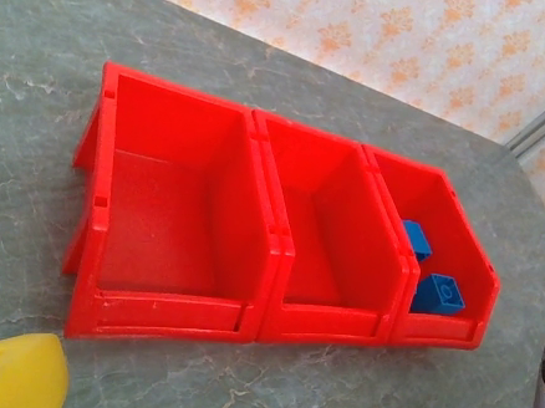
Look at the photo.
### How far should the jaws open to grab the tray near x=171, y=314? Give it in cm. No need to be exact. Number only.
12

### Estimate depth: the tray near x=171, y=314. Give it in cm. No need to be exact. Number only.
29

